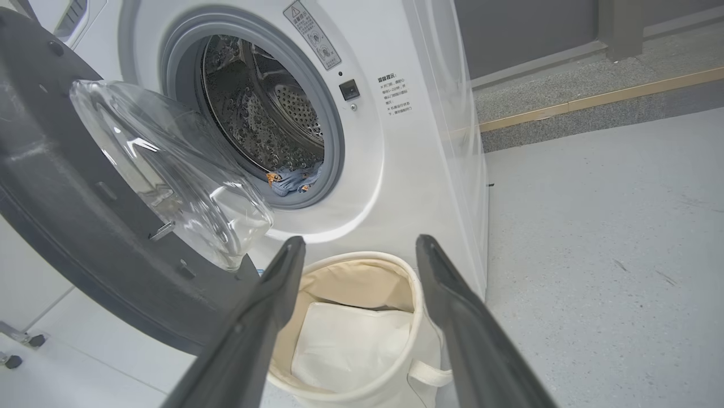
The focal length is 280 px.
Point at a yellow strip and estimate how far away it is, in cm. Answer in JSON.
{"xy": [629, 94], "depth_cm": 77.7}
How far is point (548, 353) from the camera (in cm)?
46.6
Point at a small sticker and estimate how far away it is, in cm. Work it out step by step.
Pixel: (393, 86)
Edge pixels: (389, 74), (401, 113)
Apparent size = √((401 − 389)² + (113 − 74)²) = 41 px
True size ≈ 4.8 cm
Distance = focal length × true size ÷ apparent size = 280 × 4.8 ÷ 41 = 32.8 cm
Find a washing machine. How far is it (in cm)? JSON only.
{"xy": [325, 81], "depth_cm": 37.6}
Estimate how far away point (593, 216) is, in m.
0.636
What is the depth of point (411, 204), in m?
0.437
